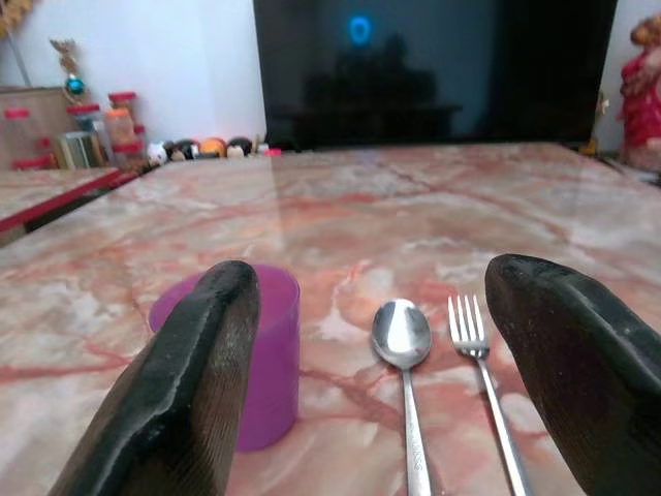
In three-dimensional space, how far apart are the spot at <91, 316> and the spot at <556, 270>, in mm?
Roughly 357 millimetres in a straight line.

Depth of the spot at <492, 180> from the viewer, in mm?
It's roughly 626 millimetres from the lens.

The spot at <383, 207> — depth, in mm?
That's 542 millimetres.

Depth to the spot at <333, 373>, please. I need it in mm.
Looks like 257 millimetres.

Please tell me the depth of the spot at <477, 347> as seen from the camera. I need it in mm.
Estimated at 261 millimetres.

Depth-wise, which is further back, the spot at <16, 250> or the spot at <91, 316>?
The spot at <16, 250>, by depth.

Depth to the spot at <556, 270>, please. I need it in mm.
The camera is 82 millimetres from the spot at <556, 270>.

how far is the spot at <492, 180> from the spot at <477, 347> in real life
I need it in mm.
Straight line: 426 millimetres.

